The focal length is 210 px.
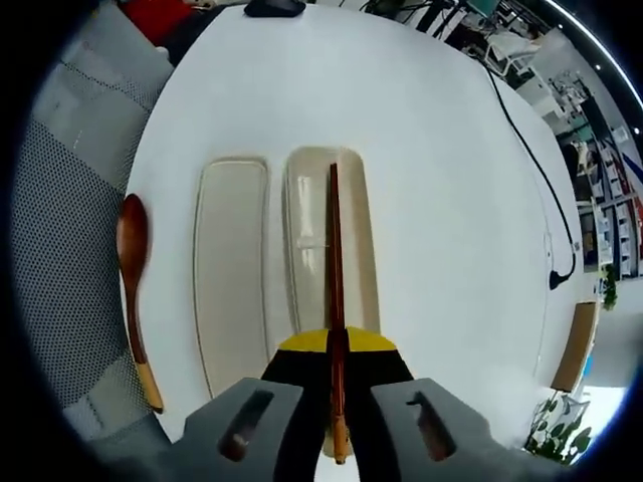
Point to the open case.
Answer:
(356, 201)

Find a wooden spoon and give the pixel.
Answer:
(133, 291)

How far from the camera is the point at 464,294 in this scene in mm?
168

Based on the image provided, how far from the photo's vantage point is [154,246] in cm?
11.9

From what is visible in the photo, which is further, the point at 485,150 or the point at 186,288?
the point at 485,150

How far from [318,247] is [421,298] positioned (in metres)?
0.09

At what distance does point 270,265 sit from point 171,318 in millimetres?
90

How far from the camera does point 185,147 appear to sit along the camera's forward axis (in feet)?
0.45

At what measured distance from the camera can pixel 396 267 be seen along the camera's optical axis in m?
0.16

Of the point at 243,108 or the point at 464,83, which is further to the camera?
the point at 464,83

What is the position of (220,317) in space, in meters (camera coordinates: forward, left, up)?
(0.123, 0.075, -0.055)

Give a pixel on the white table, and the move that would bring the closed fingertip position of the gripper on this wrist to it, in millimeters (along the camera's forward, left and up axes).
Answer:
[442, 201], offset (50, -94, 88)

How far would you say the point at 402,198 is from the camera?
0.550ft

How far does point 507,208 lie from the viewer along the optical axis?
0.676ft

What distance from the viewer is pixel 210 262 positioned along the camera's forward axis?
0.420ft

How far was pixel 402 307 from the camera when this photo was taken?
0.500 feet

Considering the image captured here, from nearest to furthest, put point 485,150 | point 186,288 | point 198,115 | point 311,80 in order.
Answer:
1. point 186,288
2. point 198,115
3. point 311,80
4. point 485,150

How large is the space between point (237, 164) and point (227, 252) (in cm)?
6.6

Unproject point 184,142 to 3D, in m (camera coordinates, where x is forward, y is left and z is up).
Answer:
(0.136, 0.124, 0.080)

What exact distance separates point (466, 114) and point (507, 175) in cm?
10.6
